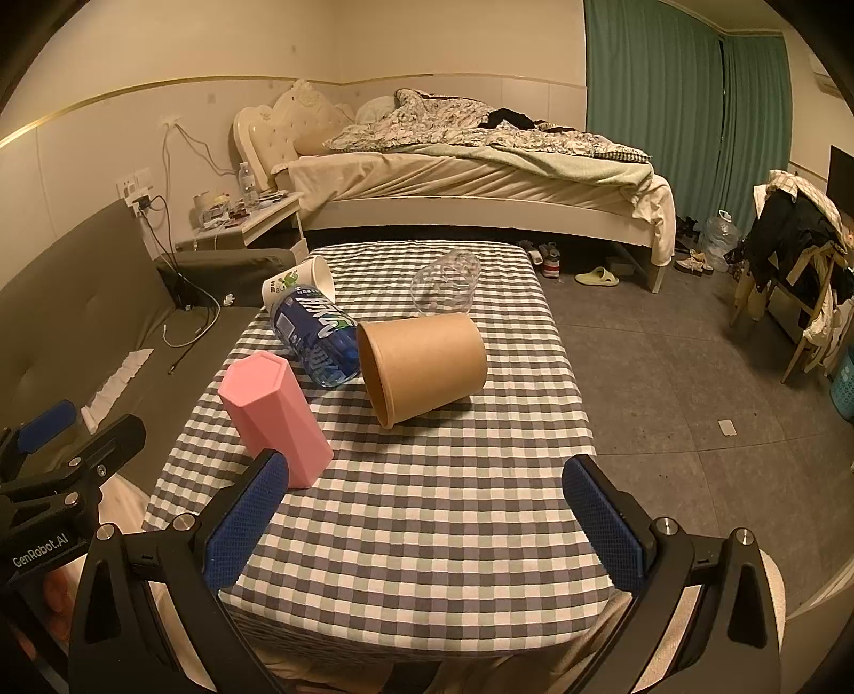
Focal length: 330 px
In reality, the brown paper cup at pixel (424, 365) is 7.5 cm wide.
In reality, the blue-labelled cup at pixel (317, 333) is 6.2 cm wide.
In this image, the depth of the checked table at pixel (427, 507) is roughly 22.1 cm.
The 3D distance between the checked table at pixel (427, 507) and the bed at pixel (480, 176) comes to 137.6 cm.
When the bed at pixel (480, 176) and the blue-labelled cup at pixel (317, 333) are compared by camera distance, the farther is the bed.
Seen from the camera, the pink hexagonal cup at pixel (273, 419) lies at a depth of 19.2 cm.
